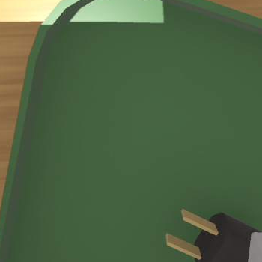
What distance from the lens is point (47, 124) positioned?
0.131 m

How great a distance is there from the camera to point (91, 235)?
14.4 cm

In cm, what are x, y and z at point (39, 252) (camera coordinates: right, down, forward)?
(-4.1, 5.5, 14.7)

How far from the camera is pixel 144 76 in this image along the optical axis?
4.91 inches

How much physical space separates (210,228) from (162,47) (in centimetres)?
7.1

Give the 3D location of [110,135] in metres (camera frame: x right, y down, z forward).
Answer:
(-0.008, 0.002, 0.131)

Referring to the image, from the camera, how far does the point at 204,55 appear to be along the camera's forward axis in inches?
4.81

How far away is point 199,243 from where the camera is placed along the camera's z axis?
5.38 inches

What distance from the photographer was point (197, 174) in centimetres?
13.5

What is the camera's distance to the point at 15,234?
0.144 meters

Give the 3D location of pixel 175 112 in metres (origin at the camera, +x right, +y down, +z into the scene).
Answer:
(0.017, -0.007, 0.128)

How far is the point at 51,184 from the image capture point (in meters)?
0.137

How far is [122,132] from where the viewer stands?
131 millimetres
